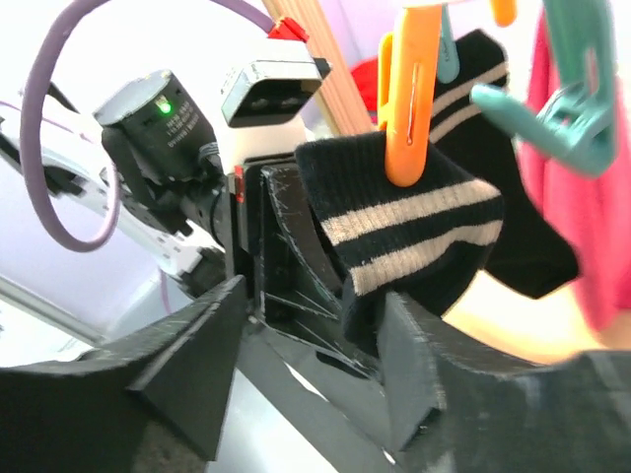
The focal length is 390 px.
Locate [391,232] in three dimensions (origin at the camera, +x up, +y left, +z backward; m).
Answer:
(0.001, -0.024, -0.132)

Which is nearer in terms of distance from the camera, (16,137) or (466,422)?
(466,422)

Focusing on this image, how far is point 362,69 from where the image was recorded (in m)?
1.008

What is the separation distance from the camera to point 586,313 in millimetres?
417

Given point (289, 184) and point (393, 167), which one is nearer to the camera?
point (393, 167)

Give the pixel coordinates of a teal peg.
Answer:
(552, 108)

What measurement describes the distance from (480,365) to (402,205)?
0.249 ft

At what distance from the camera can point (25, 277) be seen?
2.476ft

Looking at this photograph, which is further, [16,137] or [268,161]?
[16,137]

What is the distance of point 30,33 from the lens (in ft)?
2.151

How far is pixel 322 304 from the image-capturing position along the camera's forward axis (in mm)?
205

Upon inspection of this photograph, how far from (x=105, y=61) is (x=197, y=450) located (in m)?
0.840

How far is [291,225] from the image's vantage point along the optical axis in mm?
188

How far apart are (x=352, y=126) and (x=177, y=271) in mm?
346

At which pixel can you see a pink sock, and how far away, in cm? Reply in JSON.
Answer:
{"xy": [582, 197], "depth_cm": 34.6}

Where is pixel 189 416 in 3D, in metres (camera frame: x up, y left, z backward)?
(-0.042, 0.031, -0.088)

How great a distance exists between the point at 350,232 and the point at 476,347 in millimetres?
60

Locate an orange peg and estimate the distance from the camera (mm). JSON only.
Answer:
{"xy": [406, 108], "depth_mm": 125}

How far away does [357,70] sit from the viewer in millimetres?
1016

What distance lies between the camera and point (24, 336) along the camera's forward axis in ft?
3.302
